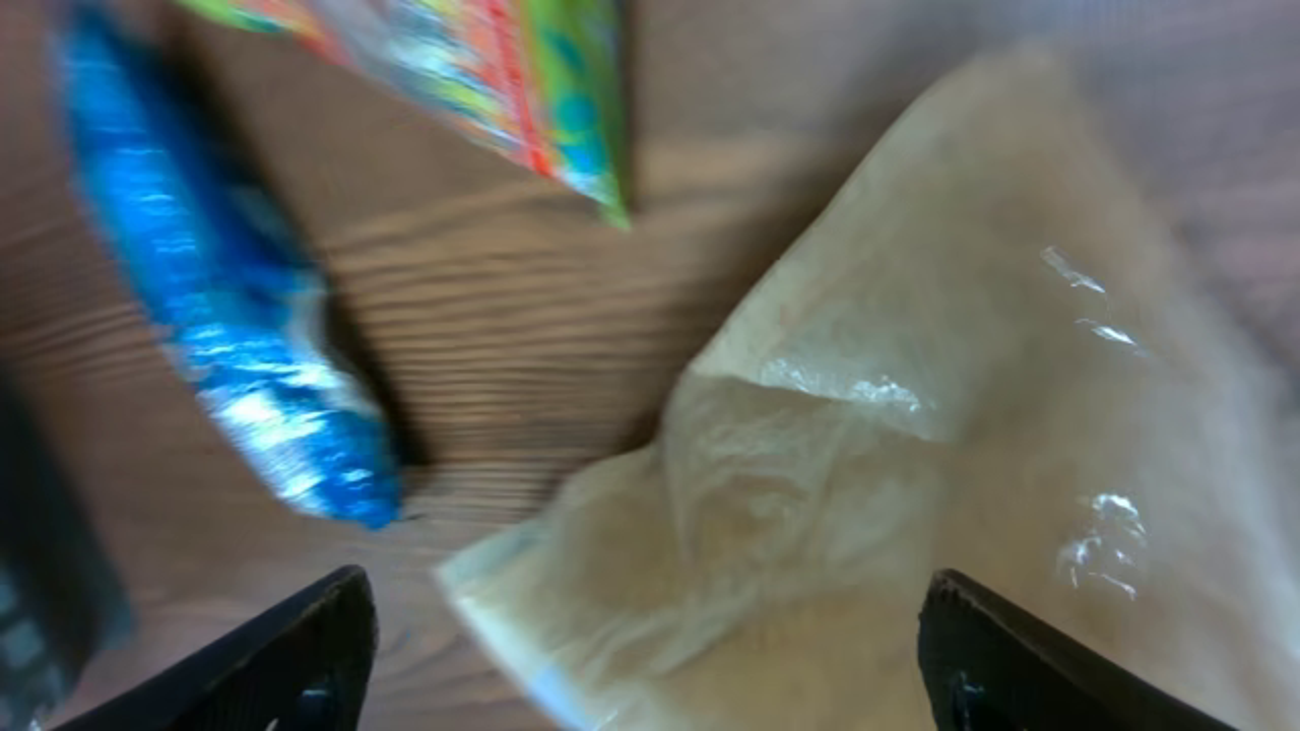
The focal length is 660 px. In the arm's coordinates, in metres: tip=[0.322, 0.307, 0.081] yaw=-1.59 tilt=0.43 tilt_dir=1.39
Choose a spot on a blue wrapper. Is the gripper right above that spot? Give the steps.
Blue wrapper: pixel (228, 283)
Where the gripper would land: (788, 386)
Offset right in the image: about -0.171 m
Offset up in the image: about 0.017 m
Image right, in the arm's axes = (cos(yaw), sin(yaw)) = (cos(-1.59), sin(-1.59)) = (-0.019, -1.000)
Image up, in the arm's axes = (-sin(yaw), cos(yaw)) = (1.000, -0.019)
Move = offset right * image right + offset up * image up = -0.171 * (-0.019, -1.000) + 0.017 * (1.000, -0.019) = (0.020, 0.171) m
Target = tip + move = (0.322, 0.307) + (0.020, 0.171) = (0.342, 0.478) m
Length of the move = sqrt(0.020^2 + 0.171^2) = 0.172 m
Lined up (within 0.02 m)? 0.172 >= 0.02, so no
